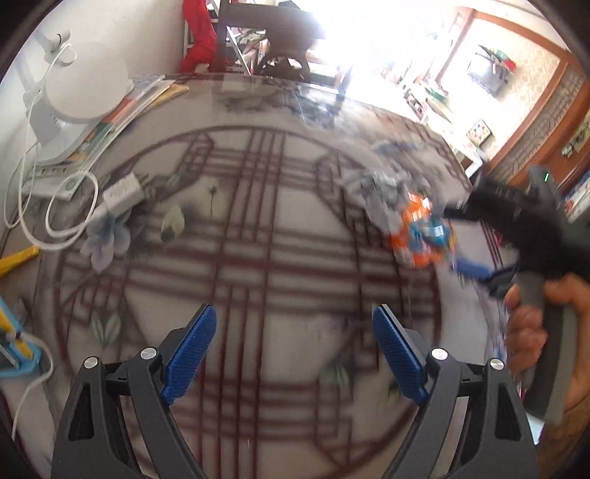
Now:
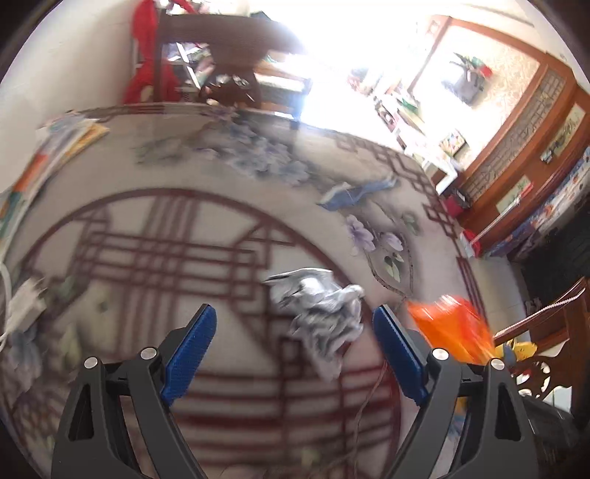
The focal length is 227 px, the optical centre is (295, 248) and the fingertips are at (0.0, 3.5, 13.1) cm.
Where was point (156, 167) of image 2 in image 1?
[245, 113]
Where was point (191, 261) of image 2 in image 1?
[286, 167]
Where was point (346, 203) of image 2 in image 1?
[388, 151]
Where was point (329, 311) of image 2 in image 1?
[390, 186]
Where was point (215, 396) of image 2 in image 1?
[309, 251]
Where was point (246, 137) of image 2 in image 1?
[309, 101]
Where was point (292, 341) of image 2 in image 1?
[362, 222]
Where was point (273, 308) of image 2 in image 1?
[348, 199]
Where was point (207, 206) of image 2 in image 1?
[292, 139]
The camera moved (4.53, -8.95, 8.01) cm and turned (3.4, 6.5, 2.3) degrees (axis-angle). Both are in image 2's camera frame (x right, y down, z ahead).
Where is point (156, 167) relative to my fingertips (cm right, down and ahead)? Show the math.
In image 1: (245, 113)
Lens distortion: too large to triangulate
Estimated depth ≈ 22.1 cm
Right of the camera ≈ -16.6 cm
Down from the camera ≈ -9.6 cm
From the fingertips = (right, down, depth) - fingertips = (-16.6, -9.6, 22.1) - (0.0, 3.5, 13.1) = (-16.6, -13.1, 9.0) cm
Is that point where the fingertips would close? no
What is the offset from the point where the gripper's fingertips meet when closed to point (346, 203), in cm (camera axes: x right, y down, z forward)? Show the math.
In image 1: (388, 151)
Lens distortion: too large to triangulate
Estimated depth ≈ 27.7 cm
Right of the camera ≈ 6.5 cm
Down from the camera ≈ -5.6 cm
From the fingertips = (right, down, depth) - fingertips = (6.5, -5.6, 27.7) - (0.0, 3.5, 13.1) = (6.5, -9.1, 14.6) cm
Is that point where the fingertips would close? no
